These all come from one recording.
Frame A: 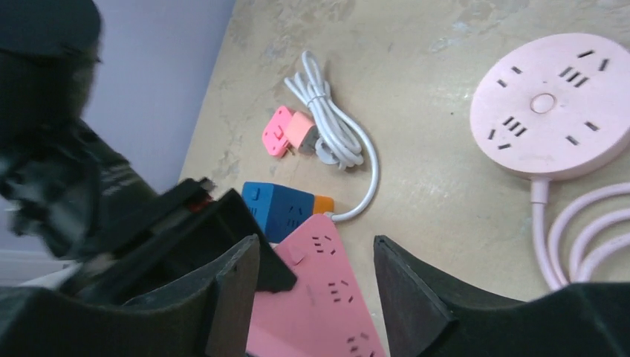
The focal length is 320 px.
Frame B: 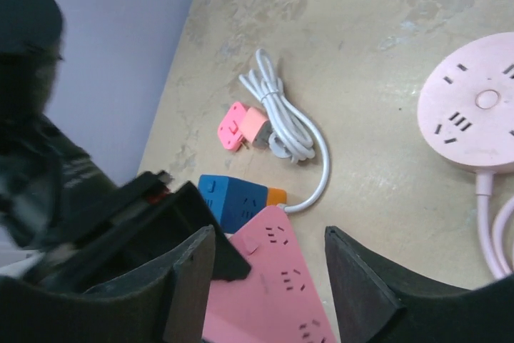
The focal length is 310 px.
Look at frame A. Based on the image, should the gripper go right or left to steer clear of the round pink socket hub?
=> Left
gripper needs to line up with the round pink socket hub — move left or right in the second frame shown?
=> Right
